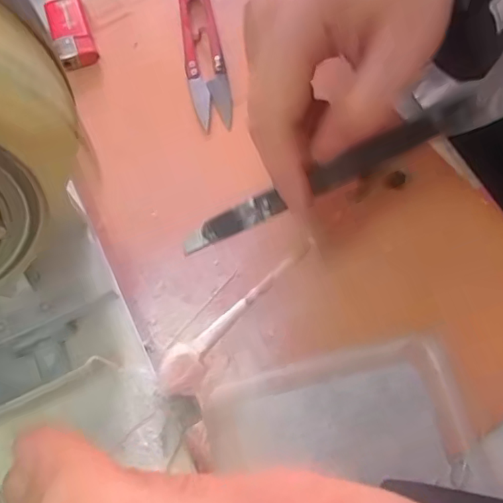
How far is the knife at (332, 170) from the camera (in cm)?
23.0
